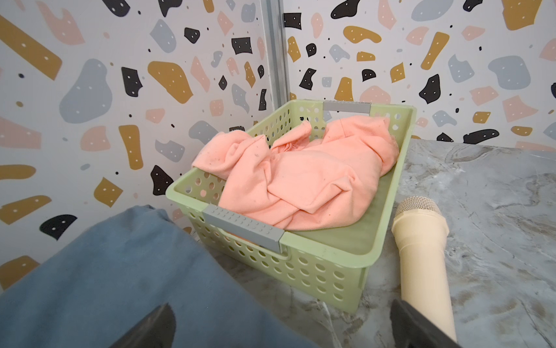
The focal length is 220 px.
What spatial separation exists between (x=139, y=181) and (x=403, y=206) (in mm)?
313

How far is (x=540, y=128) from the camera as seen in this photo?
0.347 metres

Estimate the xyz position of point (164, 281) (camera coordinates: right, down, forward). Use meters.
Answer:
(-0.074, 0.066, 0.141)

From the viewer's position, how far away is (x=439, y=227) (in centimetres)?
19.4

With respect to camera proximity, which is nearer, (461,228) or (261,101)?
(461,228)

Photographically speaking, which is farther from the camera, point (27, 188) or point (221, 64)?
point (221, 64)

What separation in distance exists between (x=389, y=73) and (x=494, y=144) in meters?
0.216

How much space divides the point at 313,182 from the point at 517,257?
212 millimetres

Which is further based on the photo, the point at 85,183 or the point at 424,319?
the point at 85,183

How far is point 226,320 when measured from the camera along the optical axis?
0.127 metres

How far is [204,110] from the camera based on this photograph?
14.06 inches

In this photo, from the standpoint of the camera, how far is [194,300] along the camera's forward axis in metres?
0.135

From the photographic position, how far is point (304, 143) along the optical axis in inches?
15.22

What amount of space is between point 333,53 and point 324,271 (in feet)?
1.333

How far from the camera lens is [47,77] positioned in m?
0.208

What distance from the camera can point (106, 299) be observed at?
13.2cm

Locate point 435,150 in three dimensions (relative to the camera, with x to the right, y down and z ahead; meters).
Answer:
(0.274, -0.037, 0.378)

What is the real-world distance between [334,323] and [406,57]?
410mm

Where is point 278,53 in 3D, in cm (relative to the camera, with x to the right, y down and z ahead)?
(0.1, -22.8, 46.7)

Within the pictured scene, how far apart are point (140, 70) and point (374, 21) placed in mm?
367

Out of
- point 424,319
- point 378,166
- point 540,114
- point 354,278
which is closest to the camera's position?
point 424,319

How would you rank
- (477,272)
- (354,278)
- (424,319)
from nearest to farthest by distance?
(424,319), (354,278), (477,272)

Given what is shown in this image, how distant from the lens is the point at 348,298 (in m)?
0.165
